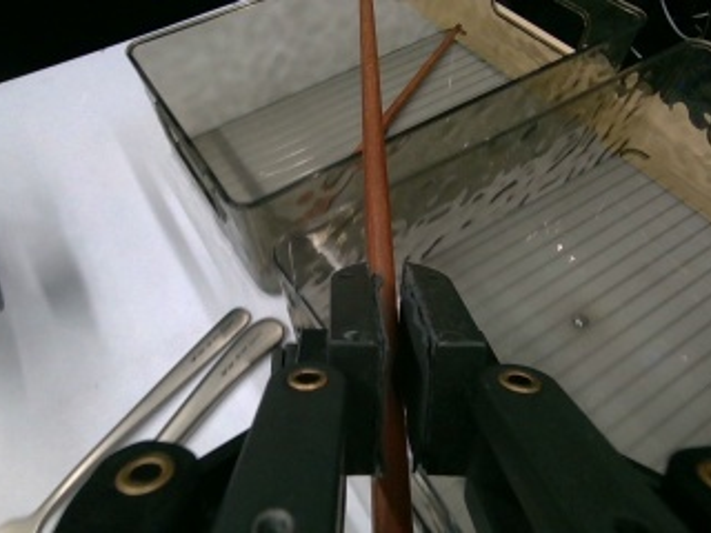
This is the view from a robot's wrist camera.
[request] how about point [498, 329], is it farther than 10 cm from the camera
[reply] Yes.
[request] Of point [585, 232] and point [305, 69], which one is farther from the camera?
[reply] Point [305, 69].
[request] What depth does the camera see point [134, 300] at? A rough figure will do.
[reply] ~27 cm.
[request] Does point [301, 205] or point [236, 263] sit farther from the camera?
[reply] Point [236, 263].
